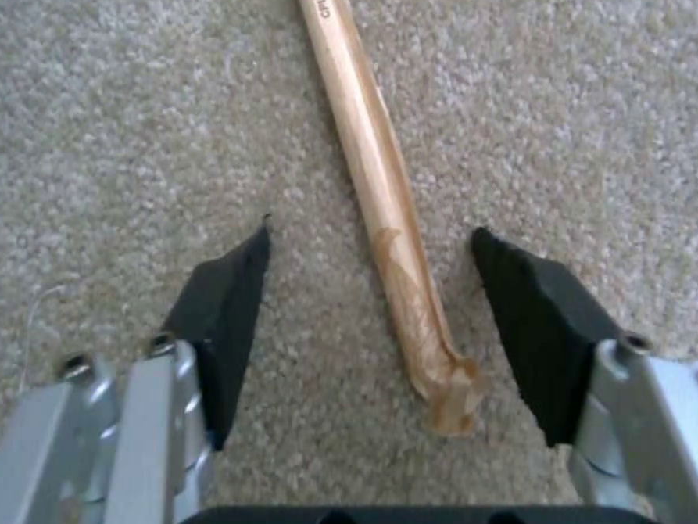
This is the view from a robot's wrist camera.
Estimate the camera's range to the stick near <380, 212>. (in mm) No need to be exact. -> 139 mm.
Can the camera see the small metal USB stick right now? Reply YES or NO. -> NO.
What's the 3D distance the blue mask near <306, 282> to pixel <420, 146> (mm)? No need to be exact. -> No blue mask visible.
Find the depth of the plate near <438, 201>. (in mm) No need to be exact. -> Not found.
